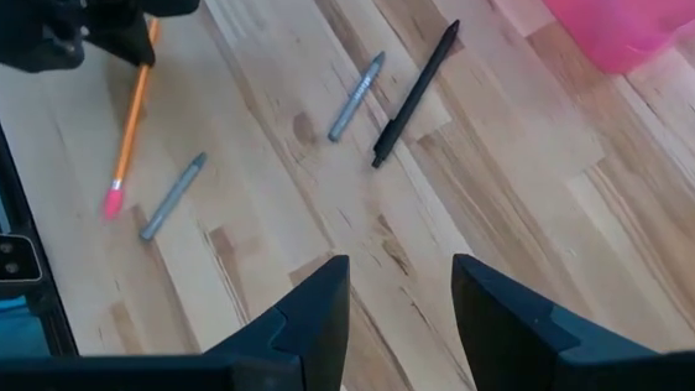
What is the depth value of the point at column 626, row 35 in inches? -> 10.2 inches
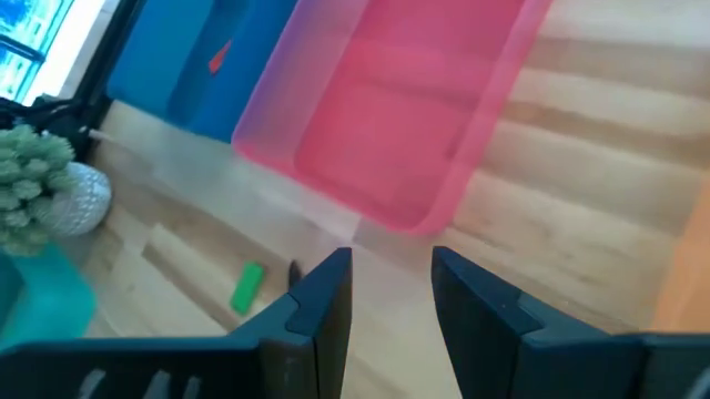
What is the depth value of the point at column 446, row 255 in inches? -> 3.9 inches
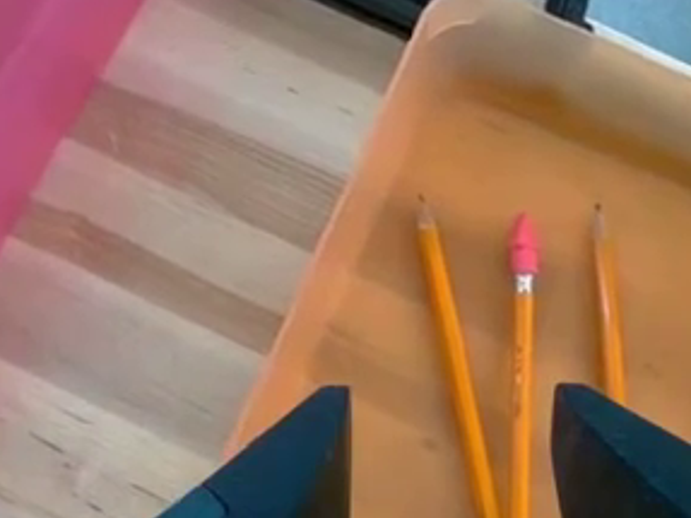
What is the depth value of the point at column 338, row 275 in inches? -> 12.1 inches
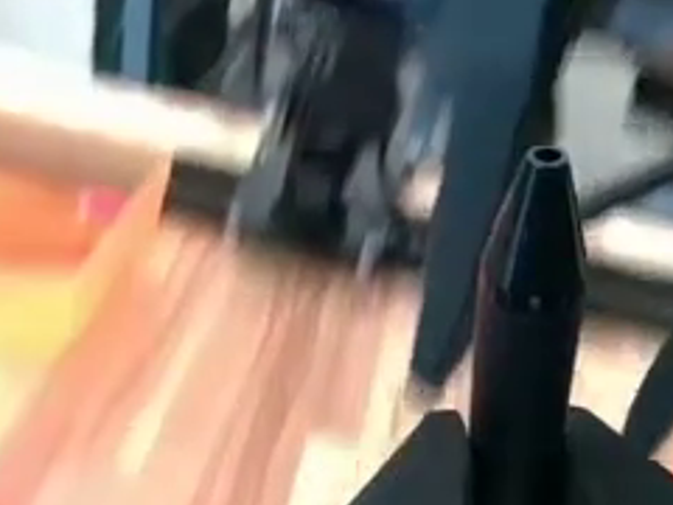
What is the depth value of the point at column 77, row 483 in inches? -> 20.3 inches
